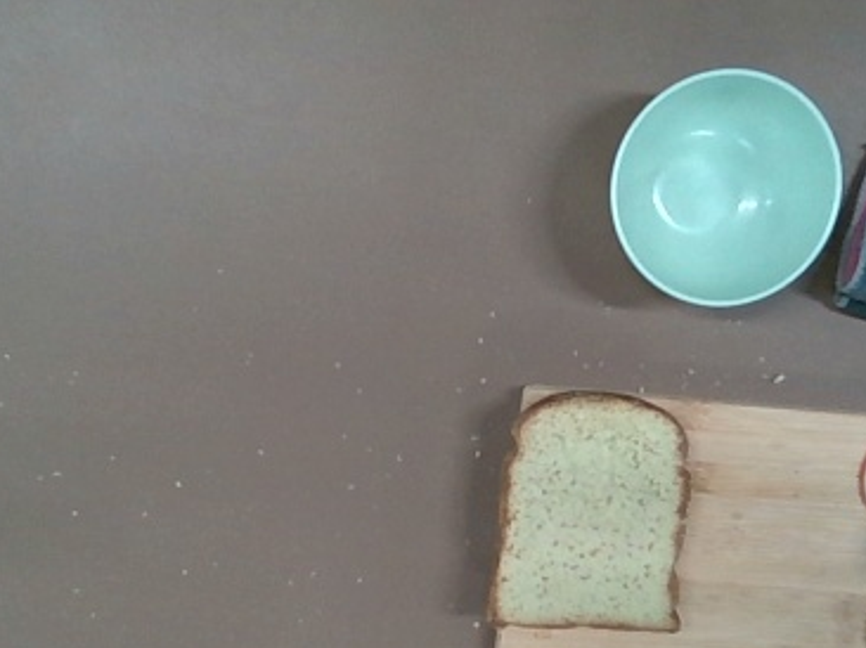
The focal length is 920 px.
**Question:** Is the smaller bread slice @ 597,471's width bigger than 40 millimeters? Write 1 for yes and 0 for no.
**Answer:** 1

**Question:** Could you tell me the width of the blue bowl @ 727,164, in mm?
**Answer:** 116

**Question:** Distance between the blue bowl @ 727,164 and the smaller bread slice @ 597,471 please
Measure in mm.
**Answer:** 185

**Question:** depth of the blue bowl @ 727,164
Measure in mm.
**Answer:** 502

